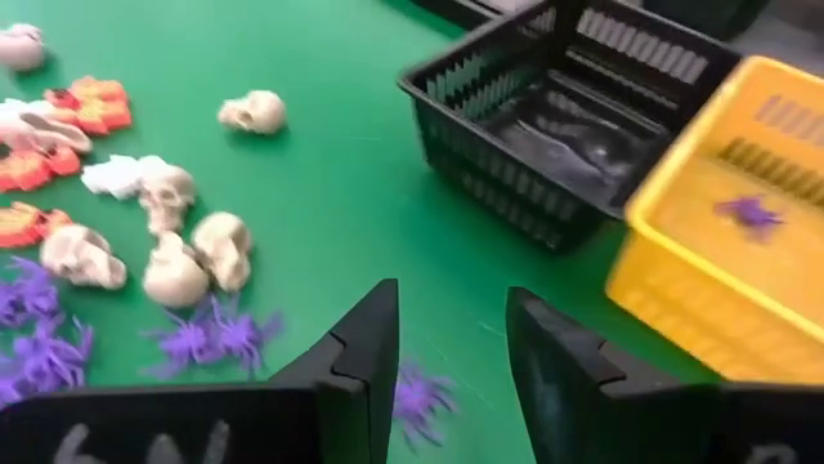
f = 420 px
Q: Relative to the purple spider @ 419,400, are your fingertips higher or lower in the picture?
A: higher
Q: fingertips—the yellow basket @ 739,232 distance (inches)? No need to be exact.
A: 7 in
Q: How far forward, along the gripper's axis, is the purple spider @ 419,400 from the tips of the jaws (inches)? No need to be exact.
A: 1 in
